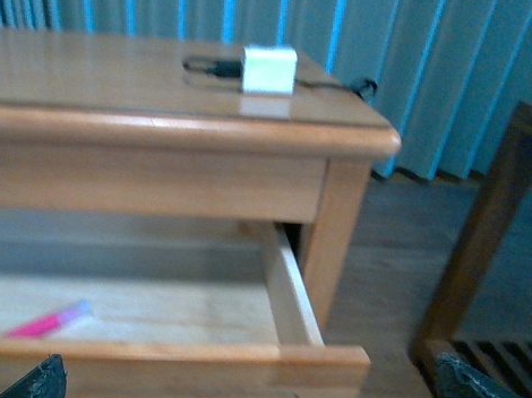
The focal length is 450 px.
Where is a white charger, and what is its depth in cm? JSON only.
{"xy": [269, 67], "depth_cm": 40.5}
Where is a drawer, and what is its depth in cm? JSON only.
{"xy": [207, 381], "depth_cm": 27.2}
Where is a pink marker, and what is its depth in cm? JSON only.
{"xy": [41, 327], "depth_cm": 41.4}
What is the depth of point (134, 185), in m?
0.37
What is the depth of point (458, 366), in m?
0.09
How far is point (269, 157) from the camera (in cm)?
36.3
